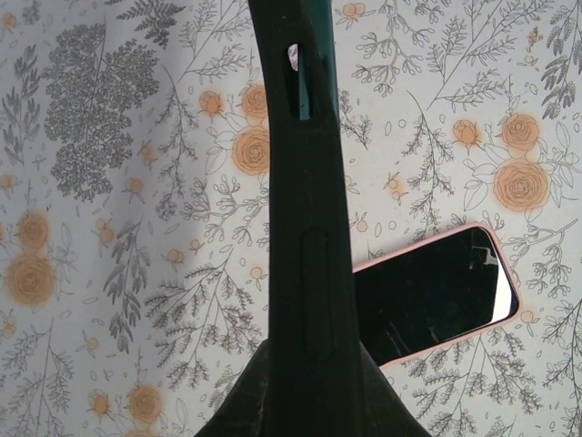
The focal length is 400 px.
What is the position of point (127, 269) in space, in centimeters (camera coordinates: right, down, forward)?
(-13.3, 4.2, 32.6)

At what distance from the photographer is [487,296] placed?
0.274 metres

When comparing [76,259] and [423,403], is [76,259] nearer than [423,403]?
No

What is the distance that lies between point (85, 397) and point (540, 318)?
360 millimetres

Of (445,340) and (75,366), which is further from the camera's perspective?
(75,366)

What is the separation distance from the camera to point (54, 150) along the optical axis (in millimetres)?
342

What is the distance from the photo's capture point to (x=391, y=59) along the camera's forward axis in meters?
0.306

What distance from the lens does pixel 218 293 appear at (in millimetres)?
314

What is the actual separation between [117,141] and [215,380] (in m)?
0.211

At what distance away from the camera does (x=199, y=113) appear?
326 mm

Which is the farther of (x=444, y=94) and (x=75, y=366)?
(x=75, y=366)

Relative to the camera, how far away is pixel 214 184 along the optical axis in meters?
0.320

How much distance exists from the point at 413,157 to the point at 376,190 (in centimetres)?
3.8

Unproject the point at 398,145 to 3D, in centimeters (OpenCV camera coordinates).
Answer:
(8.3, -5.6, 30.1)

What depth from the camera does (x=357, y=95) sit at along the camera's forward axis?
308 mm

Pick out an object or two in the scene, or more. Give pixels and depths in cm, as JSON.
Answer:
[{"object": "case", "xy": [445, 293], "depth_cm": 27.8}]

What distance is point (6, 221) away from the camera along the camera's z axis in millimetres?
344

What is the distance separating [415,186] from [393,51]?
0.108 metres
